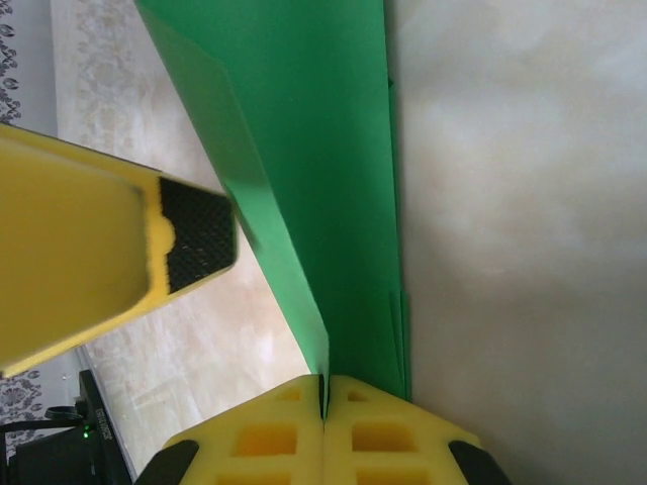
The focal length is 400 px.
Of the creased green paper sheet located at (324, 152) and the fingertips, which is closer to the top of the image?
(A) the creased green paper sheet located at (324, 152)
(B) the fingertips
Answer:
(A)
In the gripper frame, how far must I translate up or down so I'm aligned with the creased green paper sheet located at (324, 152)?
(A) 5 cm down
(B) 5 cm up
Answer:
(B)
